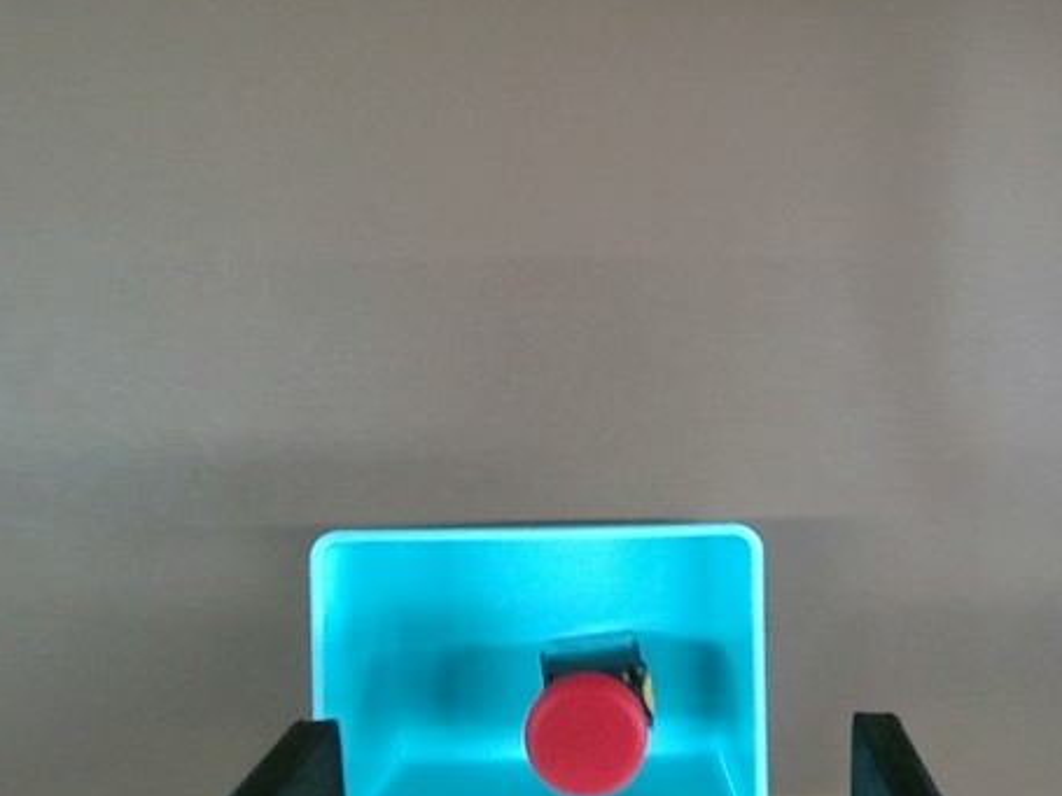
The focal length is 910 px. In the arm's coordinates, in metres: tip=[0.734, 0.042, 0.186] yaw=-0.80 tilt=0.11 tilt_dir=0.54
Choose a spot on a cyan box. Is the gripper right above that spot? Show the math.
Cyan box: at (372, 636)
Spot straight below the gripper: (622, 566)
Gap right in the picture ≈ -0.092 m
Gap up in the picture ≈ -0.020 m
Picture right, in the arm's axes = (cos(yaw), sin(yaw)) = (cos(-0.80), sin(-0.80)) = (0.697, -0.717)
Picture up, in the arm's axes = (-sin(yaw), cos(yaw)) = (0.717, 0.697)
Move = gap right · picture right + gap up · picture up = -0.092 · (0.697, -0.717) + (-0.020) · (0.717, 0.697) = (-0.078, 0.052) m
New position = tip + move = (0.734, 0.042) + (-0.078, 0.052) = (0.656, 0.094) m
Length of the move = √((-0.078)² + 0.052²) = 0.094 m
Lined up (within 0.02 m)? 0.094 ≥ 0.02, so no
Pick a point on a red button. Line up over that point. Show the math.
Red button: at (584, 736)
Spot straight below the gripper: (622, 566)
Gap right in the picture ≈ -0.011 m
Gap up in the picture ≈ -0.038 m
Picture right, in the arm's axes = (cos(yaw), sin(yaw)) = (cos(-0.80), sin(-0.80)) = (0.697, -0.717)
Picture up, in the arm's axes = (-sin(yaw), cos(yaw)) = (0.717, 0.697)
Move = gap right · picture right + gap up · picture up = -0.011 · (0.697, -0.717) + (-0.038) · (0.717, 0.697) = (-0.035, -0.019) m
New position = tip + move = (0.734, 0.042) + (-0.035, -0.019) = (0.699, 0.023) m
Length of the move = √((-0.035)² + (-0.019)²) = 0.040 m
Already lined up (within 0.02 m)? 0.040 ≥ 0.02, so no
